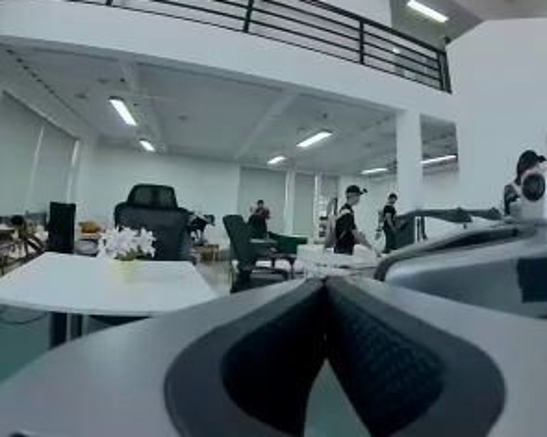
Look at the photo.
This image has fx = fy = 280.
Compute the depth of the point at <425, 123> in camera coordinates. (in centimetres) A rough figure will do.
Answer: 338 cm
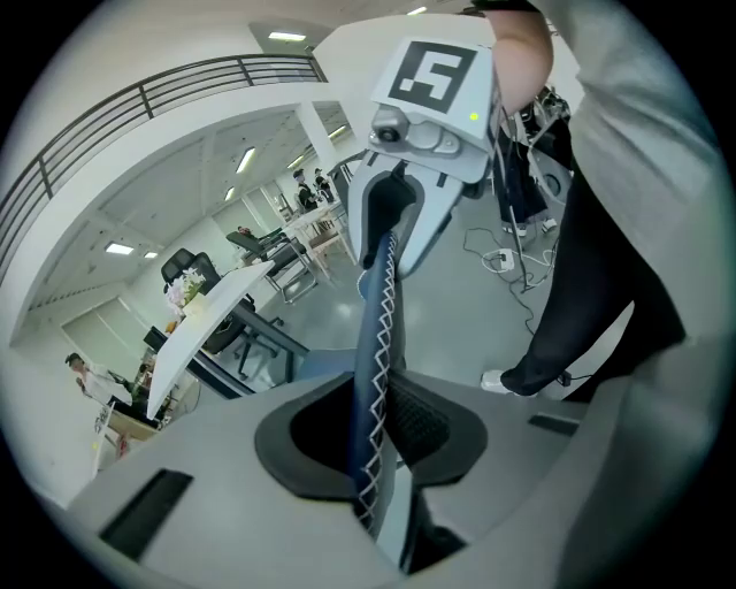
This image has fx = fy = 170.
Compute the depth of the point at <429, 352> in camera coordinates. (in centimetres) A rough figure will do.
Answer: 87 cm
